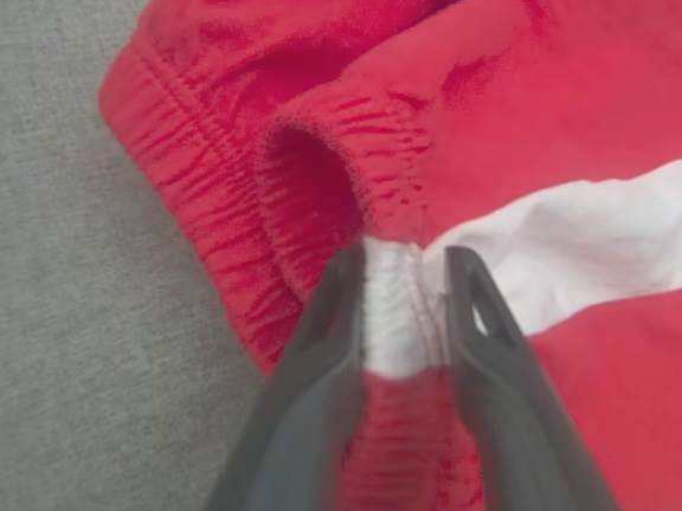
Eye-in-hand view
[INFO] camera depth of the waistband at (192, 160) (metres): 0.113
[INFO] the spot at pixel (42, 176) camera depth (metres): 0.139
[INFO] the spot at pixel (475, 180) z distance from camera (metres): 0.118
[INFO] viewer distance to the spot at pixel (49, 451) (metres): 0.122
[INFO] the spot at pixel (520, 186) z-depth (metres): 0.120
